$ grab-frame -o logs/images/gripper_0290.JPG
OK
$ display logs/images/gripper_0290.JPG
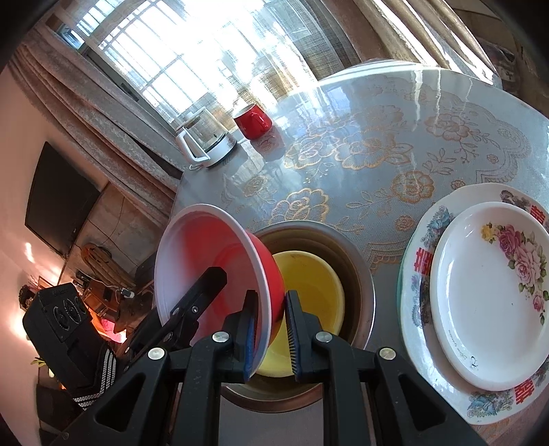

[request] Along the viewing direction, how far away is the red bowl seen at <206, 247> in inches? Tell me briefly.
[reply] Depth: 6.4 inches.
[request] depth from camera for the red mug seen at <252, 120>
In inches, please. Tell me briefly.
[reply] It's 19.5 inches away.
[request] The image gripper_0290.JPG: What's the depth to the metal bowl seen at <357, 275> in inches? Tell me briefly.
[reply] Close to 5.6 inches.
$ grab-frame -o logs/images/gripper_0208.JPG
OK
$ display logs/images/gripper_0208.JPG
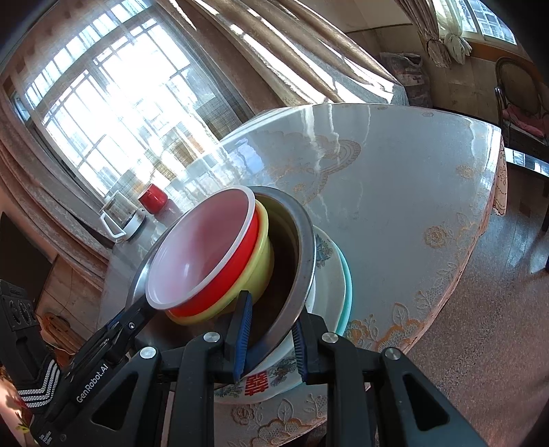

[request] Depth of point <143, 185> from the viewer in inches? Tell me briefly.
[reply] Point <143, 185> sits about 39.6 inches away.
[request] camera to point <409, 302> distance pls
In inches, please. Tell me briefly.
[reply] Roughly 5.7 inches from the viewpoint.
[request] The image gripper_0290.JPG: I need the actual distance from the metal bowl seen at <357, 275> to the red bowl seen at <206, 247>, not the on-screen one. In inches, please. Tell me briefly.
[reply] My estimate is 4.6 inches.
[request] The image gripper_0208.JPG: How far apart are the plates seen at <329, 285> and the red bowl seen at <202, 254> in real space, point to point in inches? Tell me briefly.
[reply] I get 4.6 inches.
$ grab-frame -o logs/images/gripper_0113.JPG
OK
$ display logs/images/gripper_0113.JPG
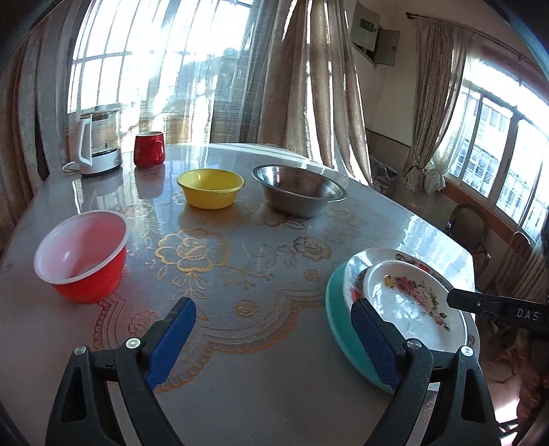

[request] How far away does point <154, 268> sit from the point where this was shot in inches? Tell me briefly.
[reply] The depth is 8.1 inches.
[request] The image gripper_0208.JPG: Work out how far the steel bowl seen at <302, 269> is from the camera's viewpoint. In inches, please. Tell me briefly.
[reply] Its depth is about 4.3 inches.
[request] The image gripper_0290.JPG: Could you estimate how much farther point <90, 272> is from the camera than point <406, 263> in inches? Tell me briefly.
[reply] Around 51.1 inches, I think.
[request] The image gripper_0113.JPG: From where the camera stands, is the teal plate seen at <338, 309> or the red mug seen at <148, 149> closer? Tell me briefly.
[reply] Should be the teal plate.
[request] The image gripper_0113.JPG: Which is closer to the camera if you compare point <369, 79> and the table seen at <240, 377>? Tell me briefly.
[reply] Looks like the table seen at <240, 377>.
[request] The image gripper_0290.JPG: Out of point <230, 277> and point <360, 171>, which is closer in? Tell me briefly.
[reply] The nearer one is point <230, 277>.
